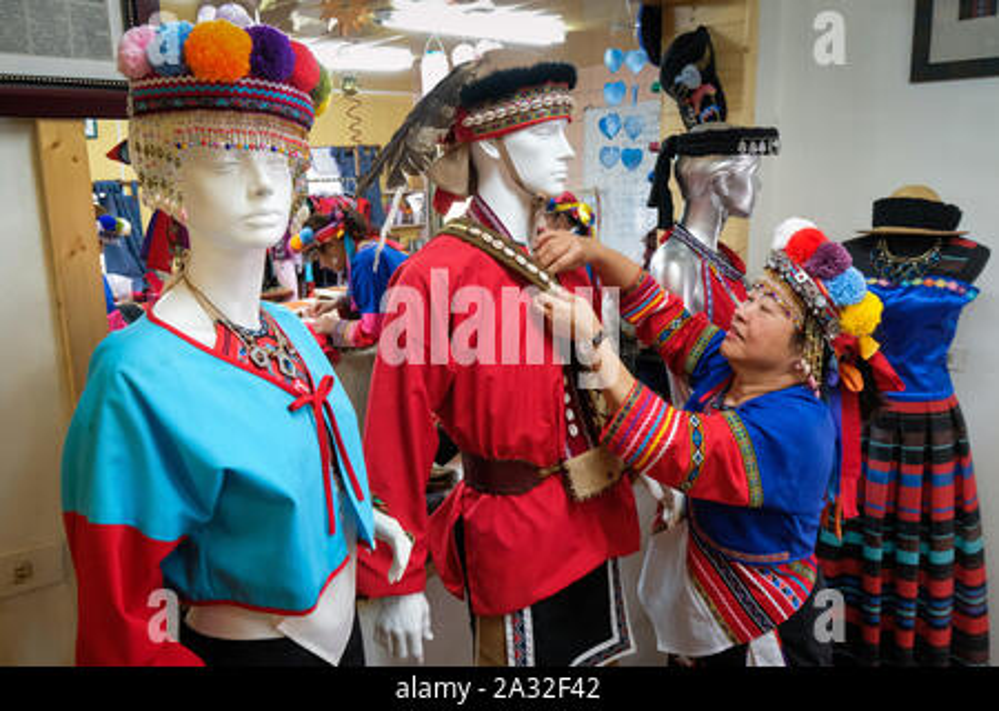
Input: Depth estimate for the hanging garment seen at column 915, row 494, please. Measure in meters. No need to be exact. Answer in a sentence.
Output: It's roughly 2.5 m from the lens.
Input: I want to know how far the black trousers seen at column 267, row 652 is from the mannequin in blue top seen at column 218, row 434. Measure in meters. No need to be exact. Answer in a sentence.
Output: I'd say 0.3 m.
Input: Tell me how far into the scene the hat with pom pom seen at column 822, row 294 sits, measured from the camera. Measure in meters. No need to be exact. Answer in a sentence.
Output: It's 1.7 m away.
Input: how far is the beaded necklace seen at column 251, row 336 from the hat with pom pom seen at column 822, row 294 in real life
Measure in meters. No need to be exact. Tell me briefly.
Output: approx 1.0 m
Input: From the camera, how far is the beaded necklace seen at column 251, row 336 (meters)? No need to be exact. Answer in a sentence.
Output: The beaded necklace seen at column 251, row 336 sits about 1.3 m away.
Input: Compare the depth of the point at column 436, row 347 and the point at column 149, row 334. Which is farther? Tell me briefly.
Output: Farther: the point at column 436, row 347
